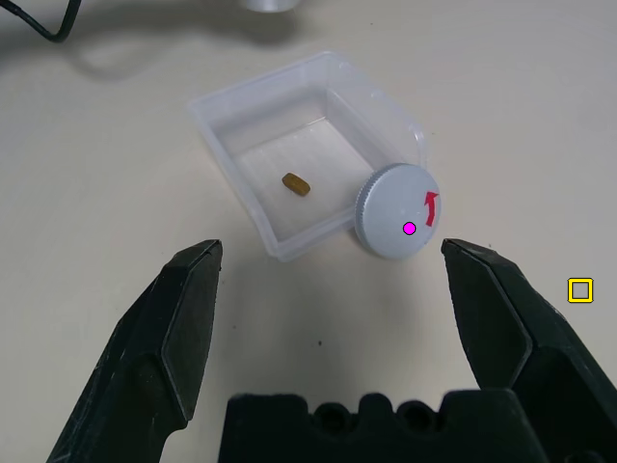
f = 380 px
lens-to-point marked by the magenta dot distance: 19.7cm
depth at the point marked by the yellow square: 20.1cm
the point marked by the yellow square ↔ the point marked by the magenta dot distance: 9.9cm
